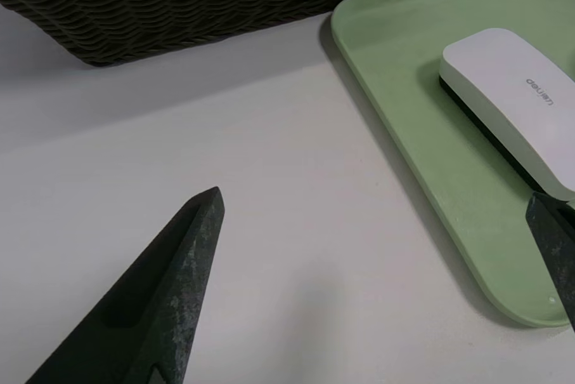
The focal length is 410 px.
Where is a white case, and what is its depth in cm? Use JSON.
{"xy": [533, 109], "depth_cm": 24.4}
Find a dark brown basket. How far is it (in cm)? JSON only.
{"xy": [146, 17], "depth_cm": 24.9}
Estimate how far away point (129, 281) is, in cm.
8.2
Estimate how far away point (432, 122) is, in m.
0.274
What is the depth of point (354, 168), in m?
0.258
